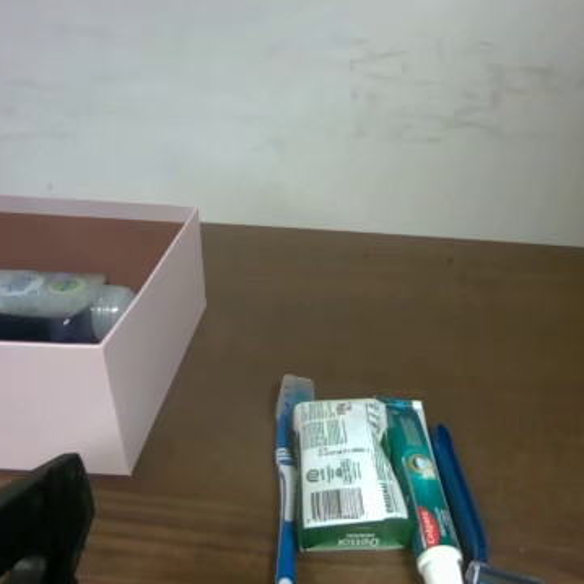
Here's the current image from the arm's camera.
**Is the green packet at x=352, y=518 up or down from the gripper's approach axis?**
down

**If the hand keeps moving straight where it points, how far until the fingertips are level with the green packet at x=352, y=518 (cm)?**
11.1

